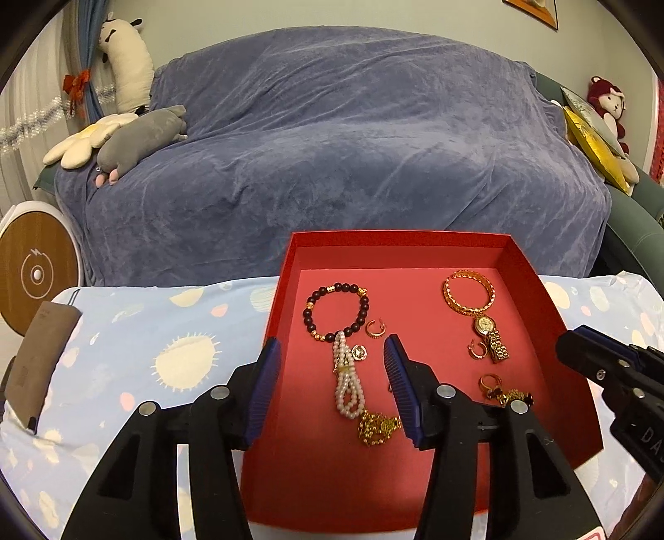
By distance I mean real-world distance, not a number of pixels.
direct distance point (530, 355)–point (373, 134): 67.5 centimetres
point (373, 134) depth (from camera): 64.6 centimetres
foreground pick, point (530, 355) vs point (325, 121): point (530, 355)
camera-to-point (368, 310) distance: 23.5 centimetres
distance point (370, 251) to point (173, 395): 23.1 centimetres
